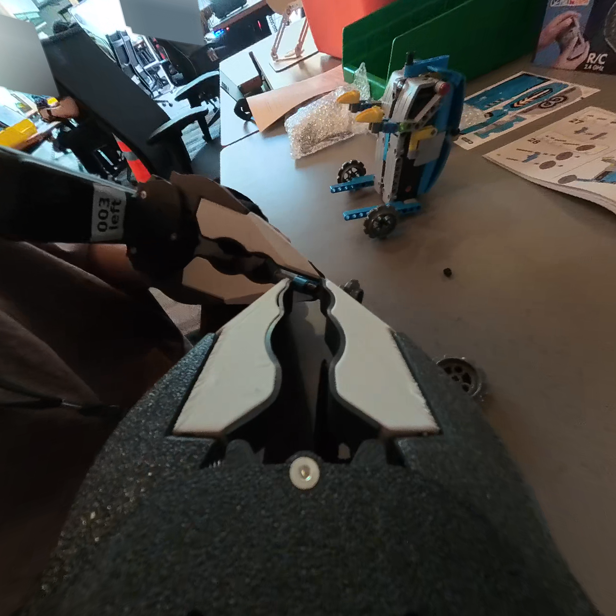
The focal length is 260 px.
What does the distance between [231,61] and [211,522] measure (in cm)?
178.8

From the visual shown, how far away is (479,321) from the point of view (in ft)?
0.697

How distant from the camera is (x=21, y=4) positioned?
3892 millimetres

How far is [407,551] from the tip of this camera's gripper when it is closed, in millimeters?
124

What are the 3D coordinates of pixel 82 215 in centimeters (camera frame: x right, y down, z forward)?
(-14.4, -5.9, 16.5)

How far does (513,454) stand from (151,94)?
5511mm

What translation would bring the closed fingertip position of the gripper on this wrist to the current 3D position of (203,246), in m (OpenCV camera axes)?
(-0.081, -0.033, 0.049)

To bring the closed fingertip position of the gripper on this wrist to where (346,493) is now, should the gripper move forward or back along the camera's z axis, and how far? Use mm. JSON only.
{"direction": "back", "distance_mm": 104}

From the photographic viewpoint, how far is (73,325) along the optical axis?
0.886ft

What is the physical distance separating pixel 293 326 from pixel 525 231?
0.240m

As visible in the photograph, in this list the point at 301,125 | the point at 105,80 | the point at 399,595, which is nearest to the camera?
the point at 399,595

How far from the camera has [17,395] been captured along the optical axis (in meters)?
0.199

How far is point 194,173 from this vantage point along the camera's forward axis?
3.892 ft

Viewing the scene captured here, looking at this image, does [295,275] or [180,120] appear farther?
[180,120]

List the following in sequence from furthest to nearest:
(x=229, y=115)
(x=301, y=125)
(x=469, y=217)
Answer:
(x=229, y=115)
(x=301, y=125)
(x=469, y=217)

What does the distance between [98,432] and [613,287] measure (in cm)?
44.0

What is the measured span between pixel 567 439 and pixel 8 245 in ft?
1.534

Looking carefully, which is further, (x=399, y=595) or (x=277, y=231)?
(x=277, y=231)

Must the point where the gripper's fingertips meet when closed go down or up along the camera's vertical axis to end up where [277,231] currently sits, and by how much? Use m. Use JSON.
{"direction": "up", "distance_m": 0.037}

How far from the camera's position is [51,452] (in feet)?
0.656

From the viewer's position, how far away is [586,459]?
0.490ft

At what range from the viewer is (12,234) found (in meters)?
0.130

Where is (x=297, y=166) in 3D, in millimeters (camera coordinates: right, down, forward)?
(-19, -251, 460)

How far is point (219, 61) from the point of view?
7.813 ft

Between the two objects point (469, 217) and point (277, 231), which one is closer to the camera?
point (277, 231)

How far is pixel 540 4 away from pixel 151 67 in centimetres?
553.3

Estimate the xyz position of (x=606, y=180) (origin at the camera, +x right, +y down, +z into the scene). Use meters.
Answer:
(0.265, -0.113, 0.229)
